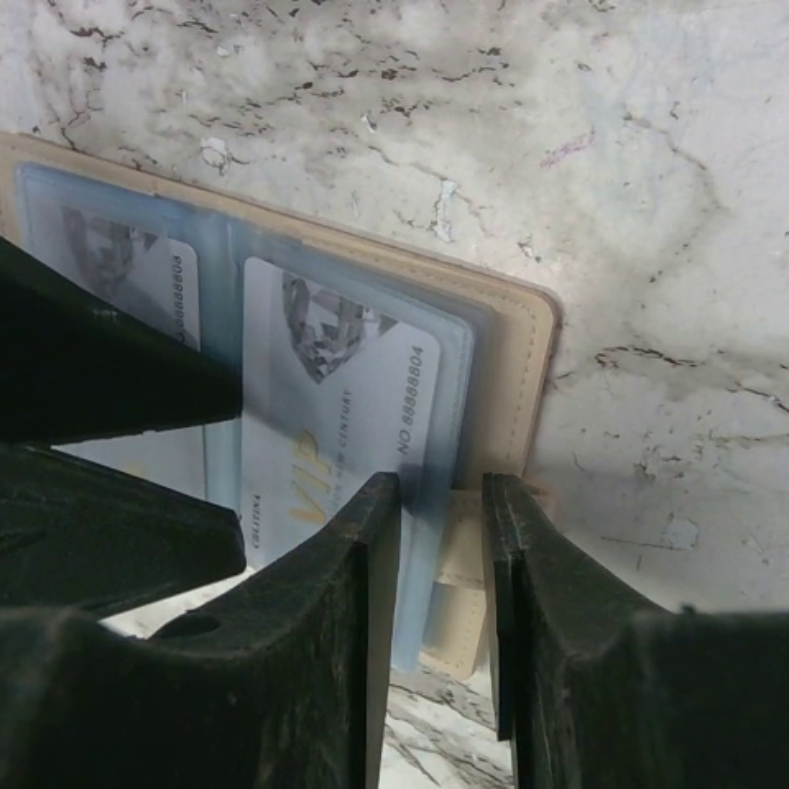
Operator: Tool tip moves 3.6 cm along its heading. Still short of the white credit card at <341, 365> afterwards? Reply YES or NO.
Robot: NO
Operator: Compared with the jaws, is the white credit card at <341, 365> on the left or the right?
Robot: left
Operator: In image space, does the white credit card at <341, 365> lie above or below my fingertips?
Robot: above
